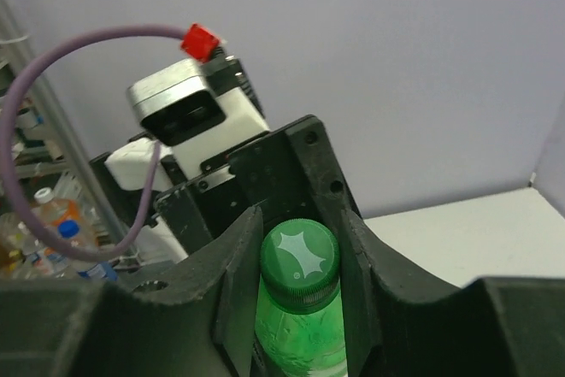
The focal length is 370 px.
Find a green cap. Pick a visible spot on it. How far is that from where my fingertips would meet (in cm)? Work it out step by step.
Where the fingertips would meet: pixel (299, 216), depth: about 14.9 cm
Green cap: pixel (298, 252), depth: about 13.0 cm
Forward = object depth - fingertip depth = 13.0 - 14.9 = -1.9 cm
Right of the fingertips: about 0.0 cm
Down from the fingertips: about 1.0 cm
Distance = sqrt(forward^2 + right^2 + down^2) = sqrt((-1.9)^2 + 0.0^2 + 1.0^2) = 2.1 cm
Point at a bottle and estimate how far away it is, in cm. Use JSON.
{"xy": [296, 302], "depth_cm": 13.1}
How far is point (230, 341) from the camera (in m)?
0.09
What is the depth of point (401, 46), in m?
0.69
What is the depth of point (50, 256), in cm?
75.4
